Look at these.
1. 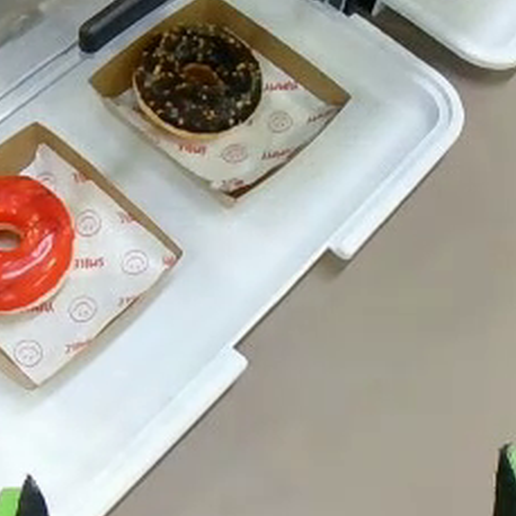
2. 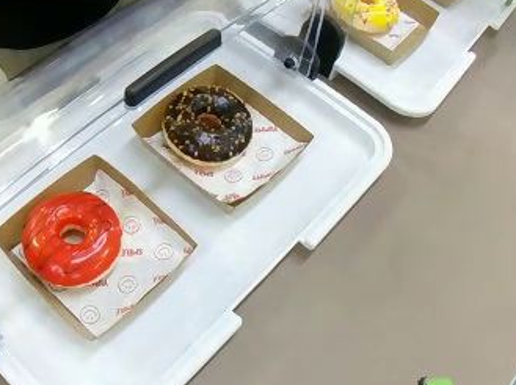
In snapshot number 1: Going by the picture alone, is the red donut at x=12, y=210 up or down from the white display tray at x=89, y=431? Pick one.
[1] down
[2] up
[2]
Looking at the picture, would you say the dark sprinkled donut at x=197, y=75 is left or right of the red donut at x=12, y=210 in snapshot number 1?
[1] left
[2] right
[2]
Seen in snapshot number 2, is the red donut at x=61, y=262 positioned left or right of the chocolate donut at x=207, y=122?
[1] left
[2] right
[1]
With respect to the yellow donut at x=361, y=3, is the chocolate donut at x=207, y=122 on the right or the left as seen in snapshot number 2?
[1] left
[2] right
[1]
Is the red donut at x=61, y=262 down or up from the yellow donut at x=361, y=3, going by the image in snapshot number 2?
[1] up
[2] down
[2]
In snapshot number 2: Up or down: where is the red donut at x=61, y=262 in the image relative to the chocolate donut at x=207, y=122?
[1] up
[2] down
[2]
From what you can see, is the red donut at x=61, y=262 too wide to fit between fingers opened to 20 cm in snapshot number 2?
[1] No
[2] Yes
[1]
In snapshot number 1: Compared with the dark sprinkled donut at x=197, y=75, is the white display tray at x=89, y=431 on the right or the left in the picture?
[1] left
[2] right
[1]
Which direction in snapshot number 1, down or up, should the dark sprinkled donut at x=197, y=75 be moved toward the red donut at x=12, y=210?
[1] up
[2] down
[2]
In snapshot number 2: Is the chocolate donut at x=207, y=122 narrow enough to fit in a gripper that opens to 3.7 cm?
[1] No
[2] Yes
[1]
